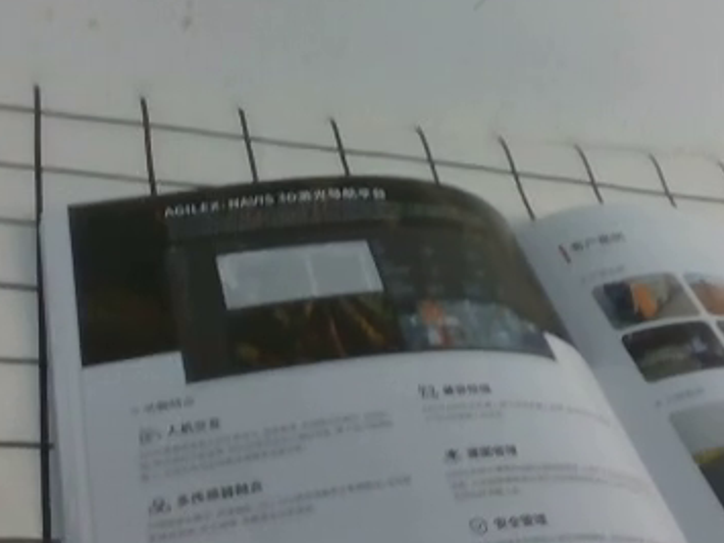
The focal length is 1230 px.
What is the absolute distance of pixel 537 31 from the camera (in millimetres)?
642

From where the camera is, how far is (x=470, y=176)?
0.642 m

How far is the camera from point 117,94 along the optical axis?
0.600m

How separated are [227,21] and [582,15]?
0.616ft

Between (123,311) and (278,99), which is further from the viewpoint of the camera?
(278,99)

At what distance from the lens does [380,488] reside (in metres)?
0.412

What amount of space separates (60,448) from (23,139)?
183mm

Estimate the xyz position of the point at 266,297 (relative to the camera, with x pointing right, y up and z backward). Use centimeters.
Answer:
(-3.7, -1.0, -47.7)

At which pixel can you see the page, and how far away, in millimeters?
(359, 439), 427 millimeters

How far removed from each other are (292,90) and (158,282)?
18.3 centimetres

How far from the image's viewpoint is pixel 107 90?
1.963 ft

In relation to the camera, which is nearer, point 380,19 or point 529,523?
point 529,523

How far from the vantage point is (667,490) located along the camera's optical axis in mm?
460

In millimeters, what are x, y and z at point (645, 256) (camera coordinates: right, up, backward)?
(131, 7, -563)

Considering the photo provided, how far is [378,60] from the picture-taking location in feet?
2.066

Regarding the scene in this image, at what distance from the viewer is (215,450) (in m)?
0.419

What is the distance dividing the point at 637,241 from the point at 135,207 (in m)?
0.230
